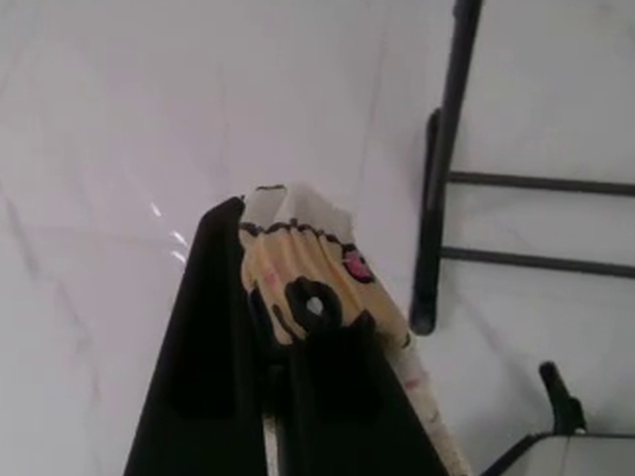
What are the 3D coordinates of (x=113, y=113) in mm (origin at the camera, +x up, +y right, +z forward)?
(255, -414, 1253)

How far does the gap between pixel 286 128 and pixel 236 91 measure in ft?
0.440

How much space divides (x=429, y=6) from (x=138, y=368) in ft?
2.881

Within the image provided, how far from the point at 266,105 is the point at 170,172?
0.225 m

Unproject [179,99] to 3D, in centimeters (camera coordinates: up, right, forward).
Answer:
(27.8, -27.5, 125.5)

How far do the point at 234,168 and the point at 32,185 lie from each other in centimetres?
41.0

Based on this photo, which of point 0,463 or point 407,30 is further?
point 407,30

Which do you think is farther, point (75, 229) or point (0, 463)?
point (75, 229)

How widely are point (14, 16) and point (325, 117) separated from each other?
77.3 centimetres

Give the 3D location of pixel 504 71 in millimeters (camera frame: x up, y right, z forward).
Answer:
(300, 328, 1232)

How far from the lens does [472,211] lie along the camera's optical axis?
1129 millimetres

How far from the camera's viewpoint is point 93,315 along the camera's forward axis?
1.091 m

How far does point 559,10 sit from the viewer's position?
1.275m

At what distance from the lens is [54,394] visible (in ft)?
3.418

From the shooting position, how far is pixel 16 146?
1.235 m

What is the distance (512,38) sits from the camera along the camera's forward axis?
1.258m

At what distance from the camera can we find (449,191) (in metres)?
1.143

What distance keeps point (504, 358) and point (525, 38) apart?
60.0 centimetres

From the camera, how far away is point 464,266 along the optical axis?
109.0cm

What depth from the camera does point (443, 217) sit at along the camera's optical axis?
1.096m

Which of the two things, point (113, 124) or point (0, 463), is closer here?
point (0, 463)
